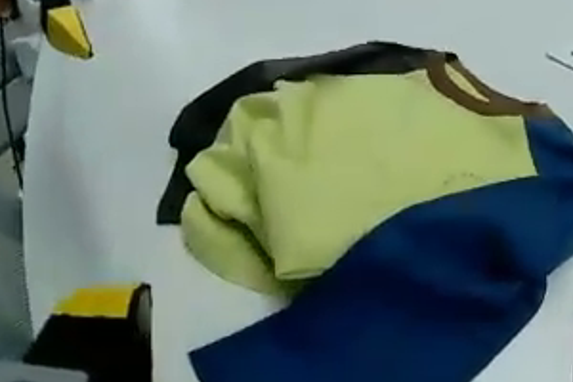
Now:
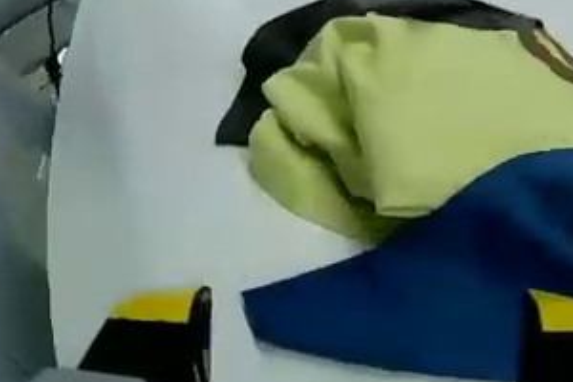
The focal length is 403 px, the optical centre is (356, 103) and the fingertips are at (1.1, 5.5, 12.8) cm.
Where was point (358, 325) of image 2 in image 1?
[282, 372]
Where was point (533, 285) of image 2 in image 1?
[441, 321]
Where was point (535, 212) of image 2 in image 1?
[434, 256]
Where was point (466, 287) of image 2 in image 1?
[376, 329]
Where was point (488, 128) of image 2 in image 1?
[387, 179]
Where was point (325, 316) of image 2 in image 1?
[260, 366]
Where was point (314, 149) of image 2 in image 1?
[233, 222]
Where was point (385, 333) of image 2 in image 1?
[306, 376]
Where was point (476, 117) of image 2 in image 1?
[371, 174]
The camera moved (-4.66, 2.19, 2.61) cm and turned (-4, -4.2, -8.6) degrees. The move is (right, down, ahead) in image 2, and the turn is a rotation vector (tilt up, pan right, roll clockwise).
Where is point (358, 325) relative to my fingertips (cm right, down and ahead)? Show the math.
Same point in image 1: (282, 372)
Lens distortion: too large to triangulate
Depth ≈ 16.4 cm
Right of the camera ≈ 0.1 cm
Down from the camera ≈ 10.1 cm
From the fingertips = (right, down, depth) − fingertips = (0.1, 10.1, 16.4) − (1.1, 5.5, 12.8) = (-1.0, 4.6, 3.6) cm
Is that point where the fingertips would close? no
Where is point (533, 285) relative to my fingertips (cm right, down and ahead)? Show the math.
Same point in image 1: (441, 321)
Lens distortion: too large to triangulate
Depth ≈ 17.3 cm
Right of the camera ≈ 8.9 cm
Down from the camera ≈ 9.1 cm
From the fingertips = (right, down, depth) − fingertips = (8.9, 9.1, 17.3) − (1.1, 5.5, 12.8) = (7.8, 3.6, 4.5) cm
Is that point where the fingertips would close? no
